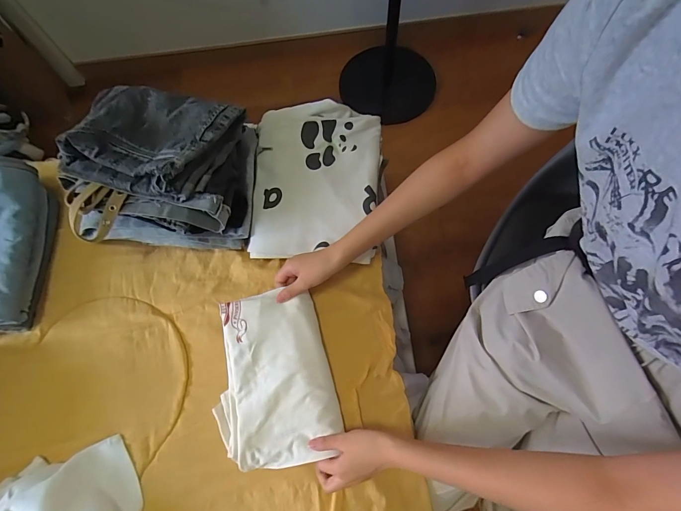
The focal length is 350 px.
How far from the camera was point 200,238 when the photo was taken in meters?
0.58

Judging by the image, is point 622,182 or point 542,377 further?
point 542,377

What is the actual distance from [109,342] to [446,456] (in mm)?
527

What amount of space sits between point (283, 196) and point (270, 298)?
0.17 meters

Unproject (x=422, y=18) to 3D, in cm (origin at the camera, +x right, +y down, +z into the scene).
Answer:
(26.9, -78.1, 115.9)

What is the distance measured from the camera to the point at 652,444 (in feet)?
1.35

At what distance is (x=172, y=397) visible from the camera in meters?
0.55

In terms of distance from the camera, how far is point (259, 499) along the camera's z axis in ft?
1.62

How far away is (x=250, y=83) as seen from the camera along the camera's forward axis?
1.27 m

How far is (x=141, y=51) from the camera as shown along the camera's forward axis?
129.7 cm

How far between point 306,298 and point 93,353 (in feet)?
1.16

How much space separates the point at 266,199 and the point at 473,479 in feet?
1.56

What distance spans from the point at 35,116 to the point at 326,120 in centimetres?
129.0

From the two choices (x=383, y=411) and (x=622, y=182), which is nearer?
(x=622, y=182)

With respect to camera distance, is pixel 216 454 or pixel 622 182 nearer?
pixel 622 182

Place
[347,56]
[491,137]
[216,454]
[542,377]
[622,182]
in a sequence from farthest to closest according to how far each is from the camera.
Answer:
[347,56] → [216,454] → [542,377] → [491,137] → [622,182]

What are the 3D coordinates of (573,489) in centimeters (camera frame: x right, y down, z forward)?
(21.5, 21.6, 32.5)

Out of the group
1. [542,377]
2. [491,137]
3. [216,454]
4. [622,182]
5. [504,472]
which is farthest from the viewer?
[216,454]

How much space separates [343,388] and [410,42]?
118.8cm

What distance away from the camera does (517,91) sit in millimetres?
346

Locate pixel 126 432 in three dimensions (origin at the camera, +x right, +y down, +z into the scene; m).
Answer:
(-0.321, 0.266, 0.528)

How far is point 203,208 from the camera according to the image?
50.1cm

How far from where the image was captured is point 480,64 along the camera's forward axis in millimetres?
1336
